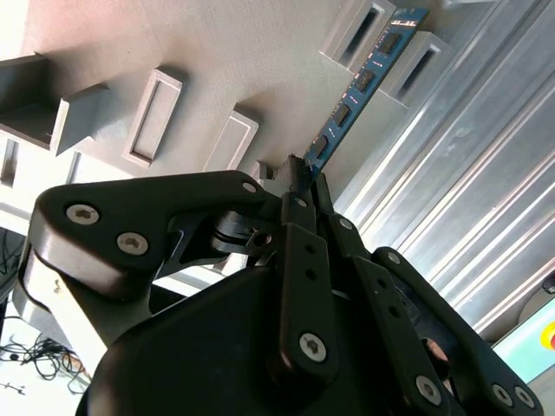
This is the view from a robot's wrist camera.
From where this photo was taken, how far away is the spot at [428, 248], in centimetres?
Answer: 26.5
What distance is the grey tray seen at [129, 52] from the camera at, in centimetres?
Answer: 18.8
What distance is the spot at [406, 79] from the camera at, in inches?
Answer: 7.0
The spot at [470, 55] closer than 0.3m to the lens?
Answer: yep
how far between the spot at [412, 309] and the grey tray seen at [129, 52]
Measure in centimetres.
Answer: 18.8
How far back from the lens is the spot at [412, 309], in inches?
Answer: 4.2
